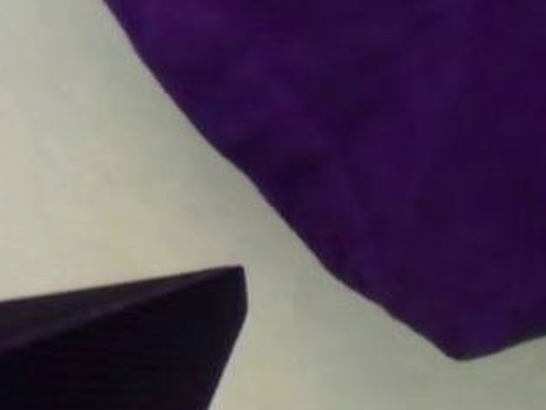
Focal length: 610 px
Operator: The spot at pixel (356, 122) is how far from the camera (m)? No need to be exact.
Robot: 0.12 meters
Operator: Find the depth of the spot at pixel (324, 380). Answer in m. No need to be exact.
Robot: 0.17 meters
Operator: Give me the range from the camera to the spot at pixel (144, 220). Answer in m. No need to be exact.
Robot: 0.17 meters
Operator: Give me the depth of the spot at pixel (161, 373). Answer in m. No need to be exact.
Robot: 0.09 meters
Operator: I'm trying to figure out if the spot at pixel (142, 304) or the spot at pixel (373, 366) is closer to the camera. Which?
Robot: The spot at pixel (142, 304)
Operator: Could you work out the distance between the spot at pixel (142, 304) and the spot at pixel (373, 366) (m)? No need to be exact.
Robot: 0.10 meters
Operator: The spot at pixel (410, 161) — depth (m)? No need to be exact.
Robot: 0.12 meters
